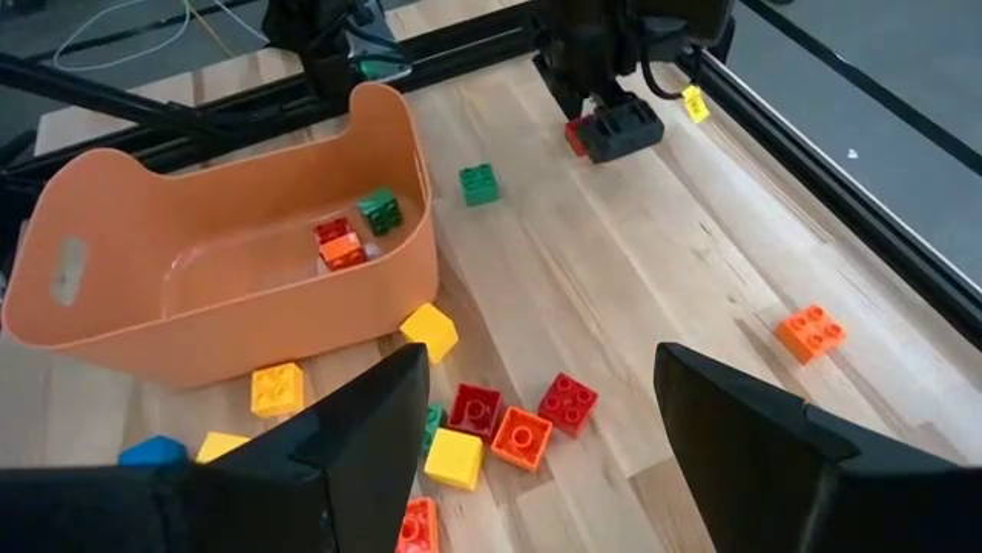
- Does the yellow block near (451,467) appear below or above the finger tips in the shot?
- In the shot, the yellow block near (451,467) is below the finger tips.
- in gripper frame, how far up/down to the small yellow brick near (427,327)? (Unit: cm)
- It's 11.2 cm down in the gripper's frame.
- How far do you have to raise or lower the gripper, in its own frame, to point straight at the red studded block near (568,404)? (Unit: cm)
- Move 14.9 cm down.
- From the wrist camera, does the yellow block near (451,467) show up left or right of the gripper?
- Left!
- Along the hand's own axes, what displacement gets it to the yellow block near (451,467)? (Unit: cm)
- Move 4.2 cm left, 17.0 cm down and 15.9 cm forward.
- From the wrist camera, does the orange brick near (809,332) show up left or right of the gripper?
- Right!
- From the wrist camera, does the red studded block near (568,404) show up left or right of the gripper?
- Right!
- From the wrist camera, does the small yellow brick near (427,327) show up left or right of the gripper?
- Left!
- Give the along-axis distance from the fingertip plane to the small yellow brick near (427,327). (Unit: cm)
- About 24.2 cm along the axis.
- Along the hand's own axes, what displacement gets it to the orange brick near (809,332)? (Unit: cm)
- Measured from the fingertips in the tool frame, the orange brick near (809,332) lies 21.2 cm right, 10.7 cm down and 22.4 cm forward.
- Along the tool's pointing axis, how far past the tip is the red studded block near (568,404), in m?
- 0.197 m or so.
